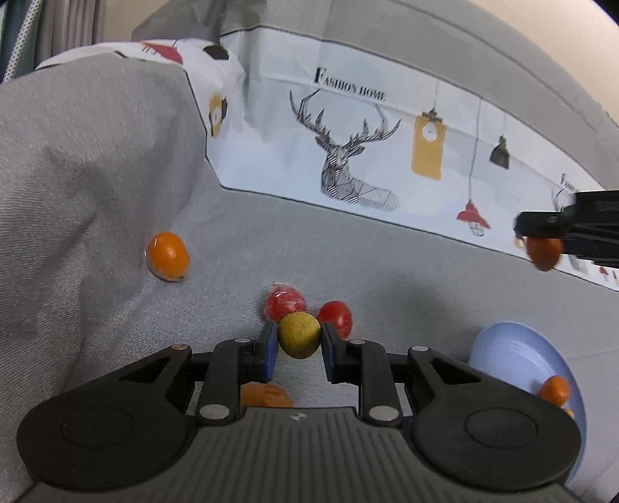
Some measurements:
The spot at (212, 22) has a depth from the camera of 392 millimeters.
Comparing the spot at (311, 416) with the spot at (520, 174), the nearer to the camera is the spot at (311, 416).
Checking the spot at (253, 245) against the spot at (504, 190), the farther from the camera turns out to be the spot at (504, 190).
The spot at (353, 166) lies at roughly 430 millimeters from the camera.
The range from the camera to the spot at (484, 246) is 399 millimeters.
